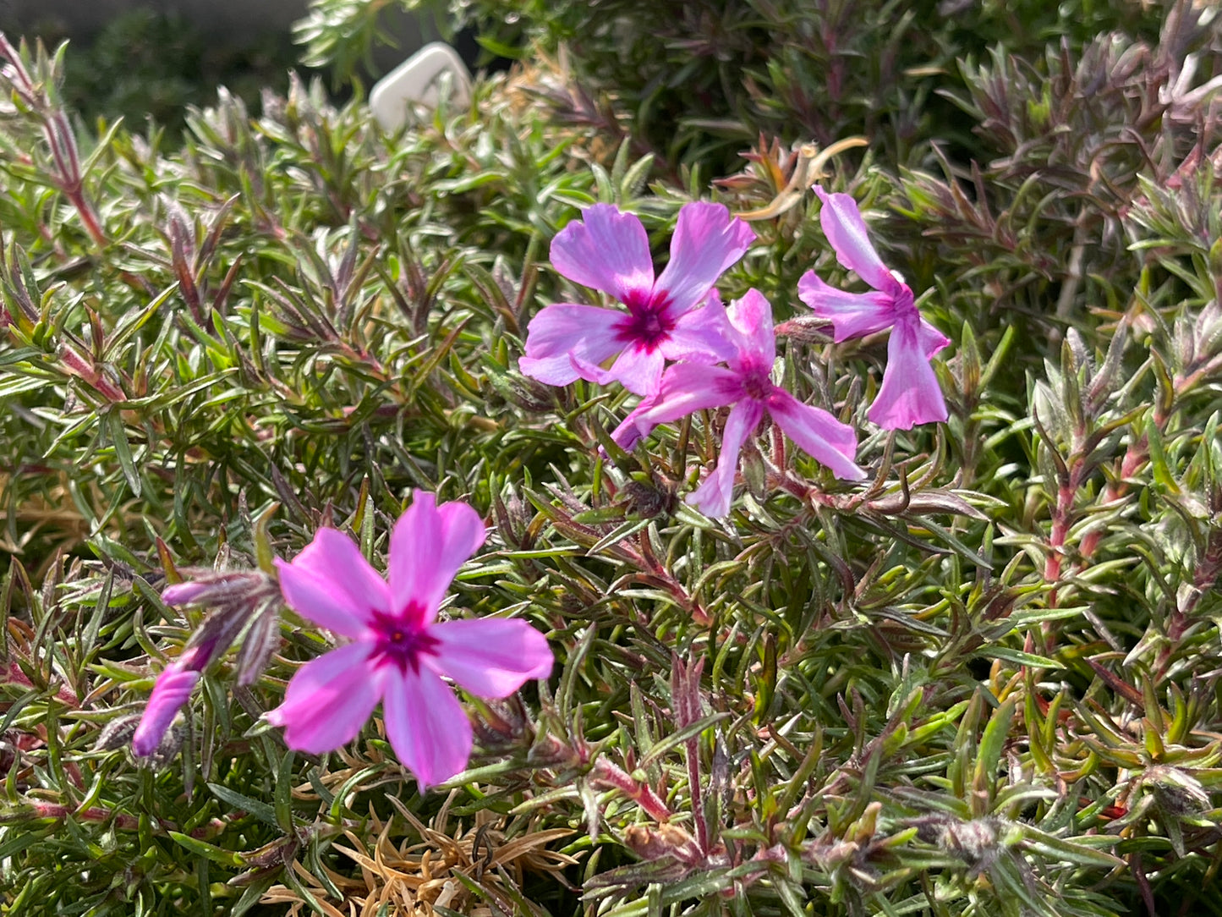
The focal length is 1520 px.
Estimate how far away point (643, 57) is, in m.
0.24
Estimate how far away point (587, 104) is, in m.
0.23
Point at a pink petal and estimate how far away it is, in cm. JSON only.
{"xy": [429, 554], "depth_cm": 11.2}
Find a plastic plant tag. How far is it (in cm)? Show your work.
Location: (419, 84)
Edge pixels: (373, 110), (462, 60)
Size in pixels = sqrt((462 - 373)^2 + (110 - 60)^2) = 102 px
Real size: about 2.0 cm
Depth = focal length * real size / size in pixels = 1520 * 2.0 / 102 = 29.8 cm
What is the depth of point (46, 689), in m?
0.15
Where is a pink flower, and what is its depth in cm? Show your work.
Location: (401, 642)
Edge pixels: (418, 491), (420, 784)
Size in pixels = sqrt((420 - 418)^2 + (784 - 491)^2) = 293 px
Real size: about 2.1 cm
Depth = focal length * real size / size in pixels = 1520 * 2.1 / 293 = 10.9 cm
